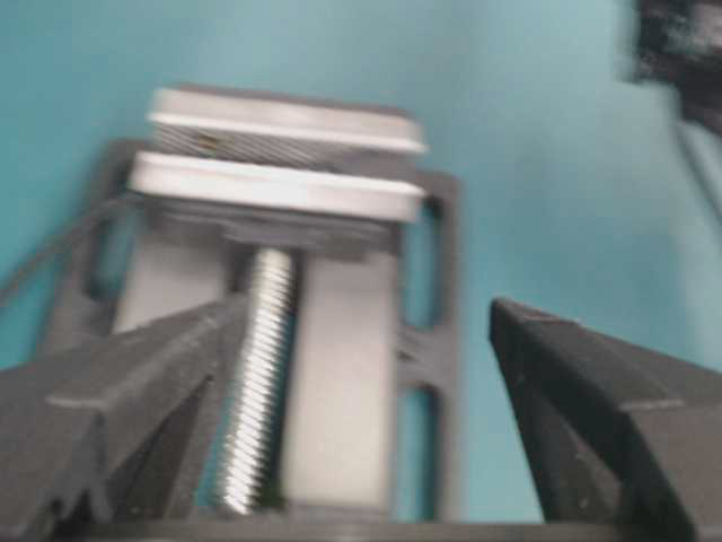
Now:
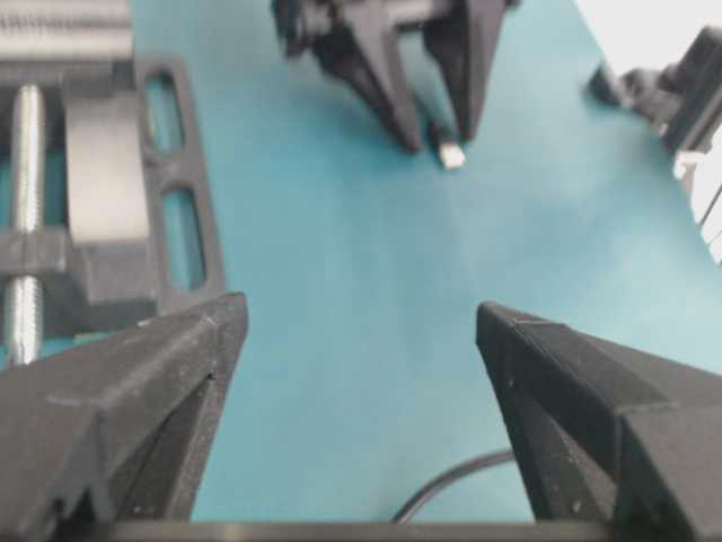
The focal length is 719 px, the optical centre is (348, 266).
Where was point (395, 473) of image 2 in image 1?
out of view
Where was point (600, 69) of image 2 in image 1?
out of view
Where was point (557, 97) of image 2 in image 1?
out of view
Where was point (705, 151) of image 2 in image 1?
out of view
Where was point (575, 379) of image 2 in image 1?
on the gripper
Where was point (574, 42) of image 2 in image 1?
out of view
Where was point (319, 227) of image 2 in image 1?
hidden
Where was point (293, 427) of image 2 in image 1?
out of view
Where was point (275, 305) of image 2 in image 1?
out of view
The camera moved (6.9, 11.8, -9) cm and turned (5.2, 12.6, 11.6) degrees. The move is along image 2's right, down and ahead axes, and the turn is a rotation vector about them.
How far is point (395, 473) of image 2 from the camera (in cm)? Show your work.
In image 1: out of view, so can't triangulate
Depth ≈ 32.3 cm
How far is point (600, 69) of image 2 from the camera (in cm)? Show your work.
In image 1: out of view, so can't triangulate
Depth ≈ 52.8 cm
